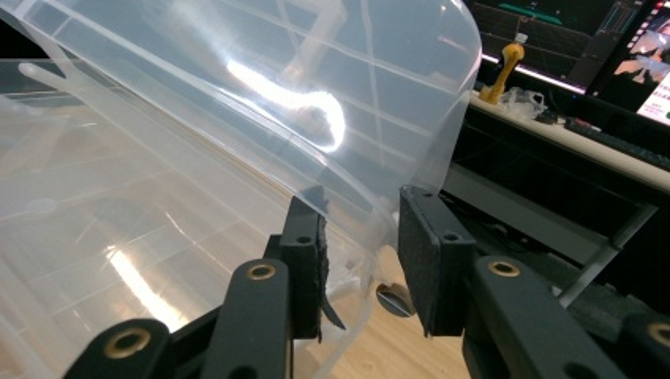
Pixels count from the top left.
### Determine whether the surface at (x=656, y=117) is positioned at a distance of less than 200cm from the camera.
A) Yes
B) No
A

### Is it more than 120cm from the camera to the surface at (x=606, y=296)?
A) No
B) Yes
B

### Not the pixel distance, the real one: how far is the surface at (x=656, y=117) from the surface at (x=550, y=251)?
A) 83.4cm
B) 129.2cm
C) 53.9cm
A

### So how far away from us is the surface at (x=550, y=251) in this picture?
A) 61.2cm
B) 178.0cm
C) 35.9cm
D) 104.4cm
B

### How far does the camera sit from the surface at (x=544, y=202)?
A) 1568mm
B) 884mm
A

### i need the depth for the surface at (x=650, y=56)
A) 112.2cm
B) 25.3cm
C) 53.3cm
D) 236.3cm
A

